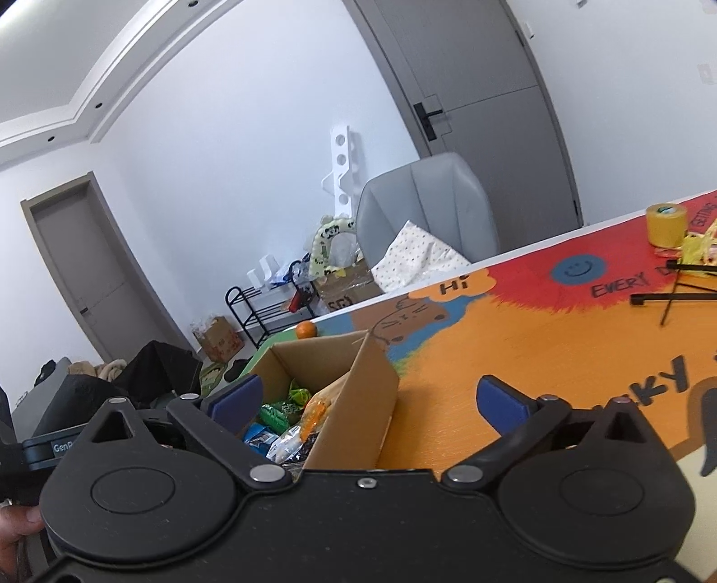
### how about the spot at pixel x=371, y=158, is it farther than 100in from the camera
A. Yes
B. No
B

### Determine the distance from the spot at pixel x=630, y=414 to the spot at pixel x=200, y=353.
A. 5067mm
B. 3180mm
B

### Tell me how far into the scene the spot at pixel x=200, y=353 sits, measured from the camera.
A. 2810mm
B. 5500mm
A

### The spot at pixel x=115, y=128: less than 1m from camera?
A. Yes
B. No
B

